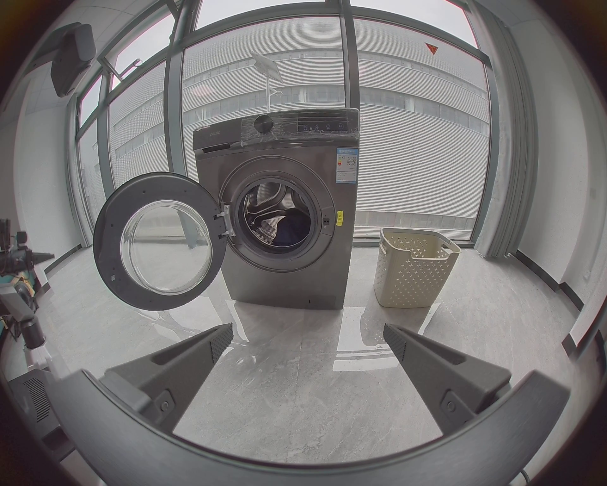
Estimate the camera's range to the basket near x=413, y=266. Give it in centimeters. 63.1 cm.
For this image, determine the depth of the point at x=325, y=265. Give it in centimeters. 65.2 cm.
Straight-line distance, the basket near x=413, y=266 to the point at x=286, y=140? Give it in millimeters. 698 mm.
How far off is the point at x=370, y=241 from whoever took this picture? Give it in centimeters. 135.9 cm.
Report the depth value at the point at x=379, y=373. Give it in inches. 18.8 in.
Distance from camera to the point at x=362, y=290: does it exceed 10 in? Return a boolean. True
